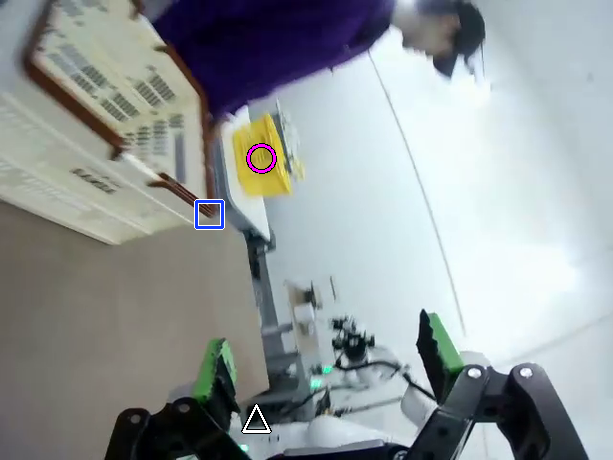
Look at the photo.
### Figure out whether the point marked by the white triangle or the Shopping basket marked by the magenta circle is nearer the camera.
the Shopping basket marked by the magenta circle

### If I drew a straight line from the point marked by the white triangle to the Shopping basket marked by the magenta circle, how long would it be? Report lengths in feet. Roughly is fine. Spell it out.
eight feet

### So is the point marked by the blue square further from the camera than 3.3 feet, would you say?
no

